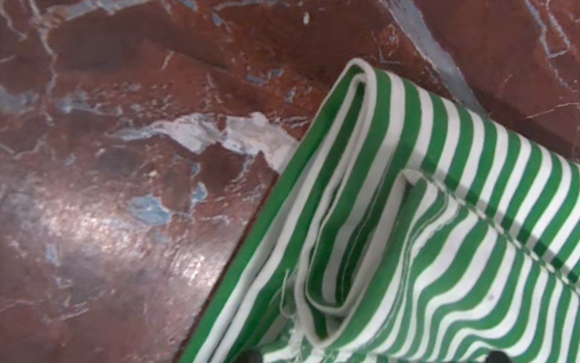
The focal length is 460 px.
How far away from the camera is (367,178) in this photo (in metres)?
0.122

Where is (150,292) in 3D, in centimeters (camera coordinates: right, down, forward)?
(-3.7, 2.8, 14.5)

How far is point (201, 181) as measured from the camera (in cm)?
13.6

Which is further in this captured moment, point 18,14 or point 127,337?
point 127,337

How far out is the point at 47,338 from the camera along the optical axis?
5.77 inches

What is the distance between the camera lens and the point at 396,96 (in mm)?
116

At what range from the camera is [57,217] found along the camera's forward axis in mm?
135

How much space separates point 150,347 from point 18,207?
51 millimetres

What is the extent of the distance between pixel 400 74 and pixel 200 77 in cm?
5.6

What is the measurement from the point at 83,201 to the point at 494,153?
0.373 ft

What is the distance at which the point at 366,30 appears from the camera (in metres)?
0.126

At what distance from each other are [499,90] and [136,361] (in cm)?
13.4

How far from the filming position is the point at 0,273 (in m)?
0.139

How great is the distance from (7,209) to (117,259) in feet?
0.093

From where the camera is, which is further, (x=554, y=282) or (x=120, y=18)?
(x=554, y=282)

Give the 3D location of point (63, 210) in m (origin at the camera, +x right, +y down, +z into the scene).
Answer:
(-0.057, 0.006, 0.135)

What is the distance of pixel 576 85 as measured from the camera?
5.40 inches

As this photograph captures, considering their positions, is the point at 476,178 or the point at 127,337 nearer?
the point at 476,178

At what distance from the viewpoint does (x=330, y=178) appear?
126mm

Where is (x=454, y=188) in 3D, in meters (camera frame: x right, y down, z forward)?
(0.048, 0.002, 0.127)
